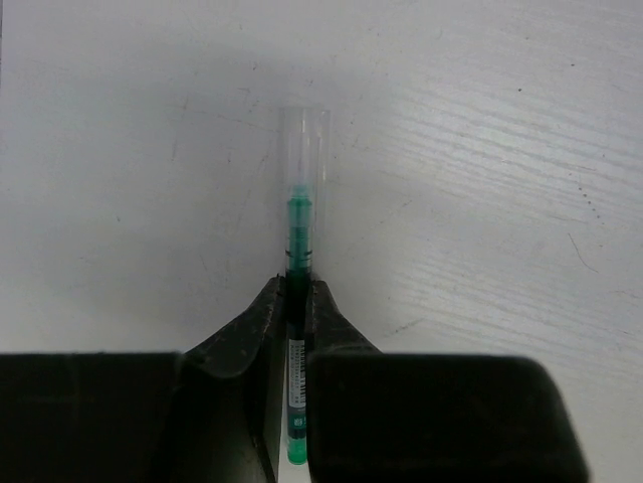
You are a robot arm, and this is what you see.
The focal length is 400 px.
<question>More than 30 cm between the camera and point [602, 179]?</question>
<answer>No.</answer>
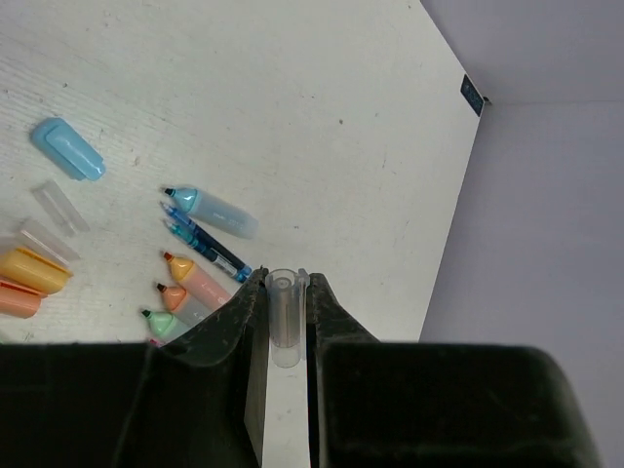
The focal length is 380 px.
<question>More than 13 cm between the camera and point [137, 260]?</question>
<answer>Yes.</answer>
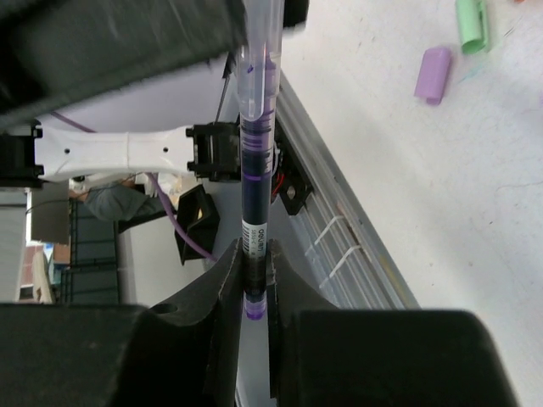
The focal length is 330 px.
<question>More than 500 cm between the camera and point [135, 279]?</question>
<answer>No.</answer>
